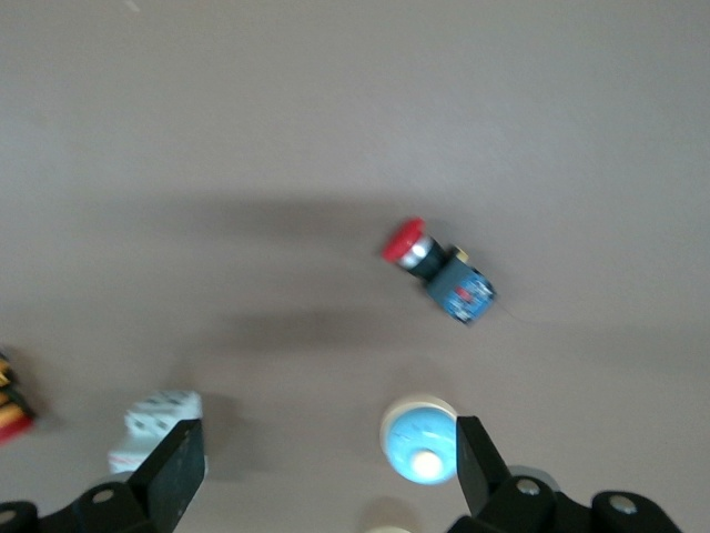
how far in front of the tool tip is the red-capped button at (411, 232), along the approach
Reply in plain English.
The axial distance from the jaws to the red-capped button at (411, 232) is 0.131 m.

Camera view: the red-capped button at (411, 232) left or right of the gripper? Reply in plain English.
In the photo, the red-capped button at (411, 232) is found to the right of the gripper.

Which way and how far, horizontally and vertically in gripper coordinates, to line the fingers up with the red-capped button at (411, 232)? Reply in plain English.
The in-plane displacement from the gripper axis to the red-capped button at (411, 232) amounts to 0.048 m right and 0.069 m up.

